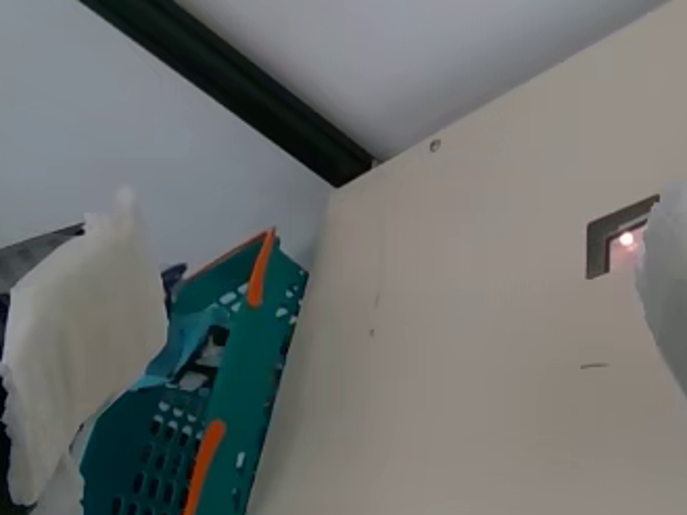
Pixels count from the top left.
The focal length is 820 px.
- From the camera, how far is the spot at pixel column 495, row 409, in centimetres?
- I'd estimate 57.4 cm.
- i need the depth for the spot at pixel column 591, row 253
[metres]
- 0.577 m from the camera.
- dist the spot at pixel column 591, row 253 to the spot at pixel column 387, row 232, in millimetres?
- Roughly 271 mm in a straight line.
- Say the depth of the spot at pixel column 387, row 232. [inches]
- I'd estimate 31.9 in.
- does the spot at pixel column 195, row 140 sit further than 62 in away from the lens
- nope
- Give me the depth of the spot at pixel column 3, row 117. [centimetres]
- About 106.4 cm from the camera.
